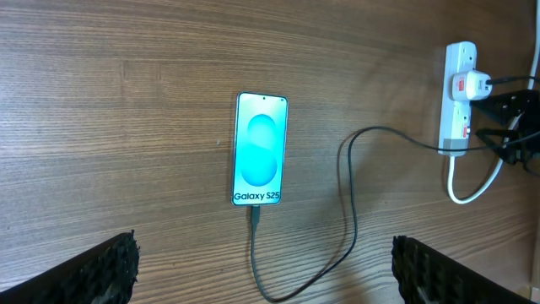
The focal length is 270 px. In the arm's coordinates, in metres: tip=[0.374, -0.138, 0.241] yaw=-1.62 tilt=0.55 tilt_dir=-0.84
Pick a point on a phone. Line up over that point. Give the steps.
Phone: pixel (261, 109)
Where the gripper would land: (183, 164)
Error right in the image ≈ 0.098 m
Error up in the image ≈ 0.069 m
Image right, in the arm's axes = (cos(yaw), sin(yaw)) = (cos(-1.62), sin(-1.62)) = (-0.049, -0.999)
Image up, in the arm's axes = (-sin(yaw), cos(yaw)) = (0.999, -0.049)
Move = error right × image right + error up × image up = 0.098 × (-0.049, -0.999) + 0.069 × (0.999, -0.049) = (0.064, -0.101) m
Target = tip + move = (0.374, -0.138) + (0.064, -0.101) = (0.438, -0.239) m
Length of the move = √(0.064² + (-0.101)²) = 0.120 m
Lined up before the move (within 0.02 m)? 0.120 ≥ 0.02, so no
